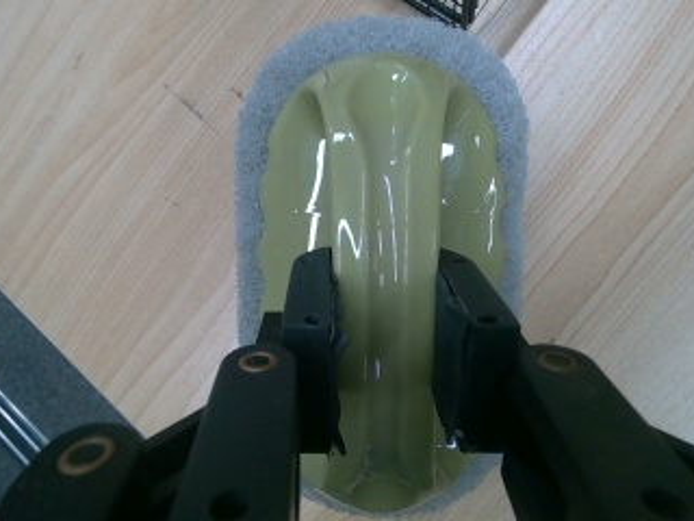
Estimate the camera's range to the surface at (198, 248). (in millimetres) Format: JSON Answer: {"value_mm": 232}
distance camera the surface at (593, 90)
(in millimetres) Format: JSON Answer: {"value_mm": 196}
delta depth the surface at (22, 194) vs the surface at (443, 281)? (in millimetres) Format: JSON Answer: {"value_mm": 165}
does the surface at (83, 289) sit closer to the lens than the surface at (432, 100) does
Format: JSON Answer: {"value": false}
